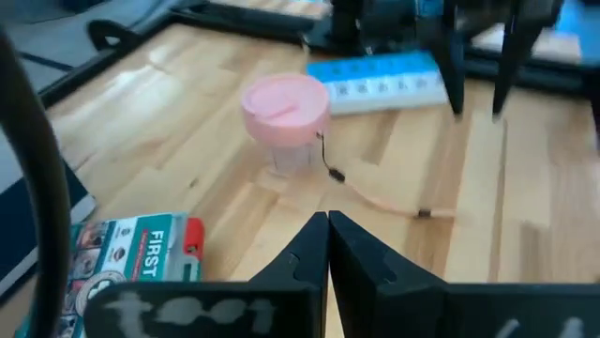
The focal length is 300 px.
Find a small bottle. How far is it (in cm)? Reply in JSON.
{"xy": [286, 98], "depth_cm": 31.4}
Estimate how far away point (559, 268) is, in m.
0.279
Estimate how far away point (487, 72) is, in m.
0.457
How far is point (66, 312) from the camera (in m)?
0.225
